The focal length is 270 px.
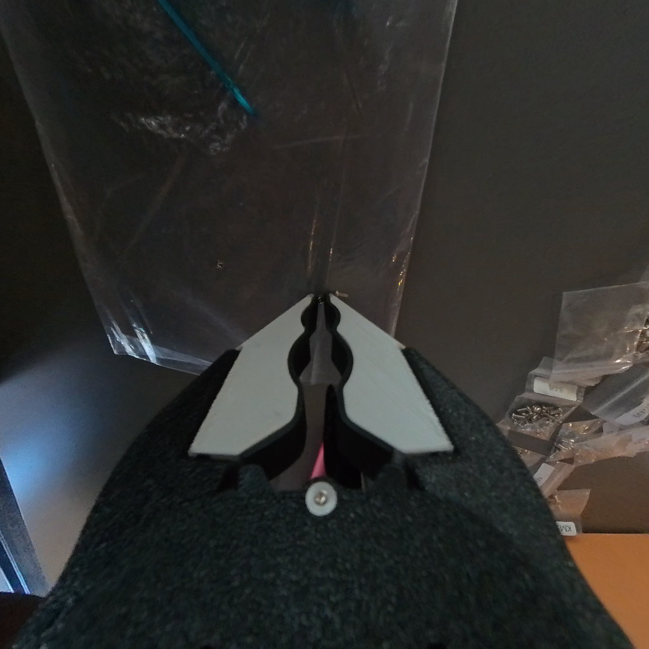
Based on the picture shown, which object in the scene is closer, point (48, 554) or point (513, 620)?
point (513, 620)

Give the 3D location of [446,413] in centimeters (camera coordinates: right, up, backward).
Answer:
(3.2, -2.4, -7.2)

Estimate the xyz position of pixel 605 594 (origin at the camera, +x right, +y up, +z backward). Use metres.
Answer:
(0.211, -0.202, -0.204)

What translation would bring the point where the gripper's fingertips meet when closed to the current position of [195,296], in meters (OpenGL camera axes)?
(-0.073, 0.001, -0.004)

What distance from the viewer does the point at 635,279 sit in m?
0.145

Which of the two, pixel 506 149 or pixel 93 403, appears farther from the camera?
pixel 93 403

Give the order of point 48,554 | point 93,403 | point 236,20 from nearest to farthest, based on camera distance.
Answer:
point 236,20, point 93,403, point 48,554

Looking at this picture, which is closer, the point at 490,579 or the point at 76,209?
the point at 490,579

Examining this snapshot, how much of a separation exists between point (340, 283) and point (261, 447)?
10.4cm

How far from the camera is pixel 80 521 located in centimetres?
25.7

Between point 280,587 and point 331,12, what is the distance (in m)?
0.172

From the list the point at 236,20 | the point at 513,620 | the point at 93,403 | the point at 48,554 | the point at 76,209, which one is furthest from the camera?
the point at 48,554

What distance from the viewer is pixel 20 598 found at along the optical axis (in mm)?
209

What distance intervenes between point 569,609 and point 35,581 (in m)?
2.301

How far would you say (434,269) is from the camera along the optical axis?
14.6 centimetres

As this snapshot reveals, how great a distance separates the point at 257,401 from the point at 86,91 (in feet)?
0.500

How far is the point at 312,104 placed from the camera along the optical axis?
117 mm

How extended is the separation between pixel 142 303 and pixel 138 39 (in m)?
0.118

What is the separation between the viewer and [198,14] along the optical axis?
105 mm

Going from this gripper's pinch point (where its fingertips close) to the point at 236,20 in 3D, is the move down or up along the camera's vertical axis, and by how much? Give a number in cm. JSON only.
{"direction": "up", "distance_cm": 10.3}

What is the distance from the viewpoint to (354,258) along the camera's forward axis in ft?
0.476

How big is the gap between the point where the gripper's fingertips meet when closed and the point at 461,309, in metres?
0.080

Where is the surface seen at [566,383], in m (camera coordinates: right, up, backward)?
(0.154, -0.038, -0.174)

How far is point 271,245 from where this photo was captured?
0.143 meters

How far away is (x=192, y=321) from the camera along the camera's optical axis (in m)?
0.163

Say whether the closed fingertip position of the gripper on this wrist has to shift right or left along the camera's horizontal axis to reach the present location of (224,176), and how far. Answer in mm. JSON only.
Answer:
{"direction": "left", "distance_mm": 47}
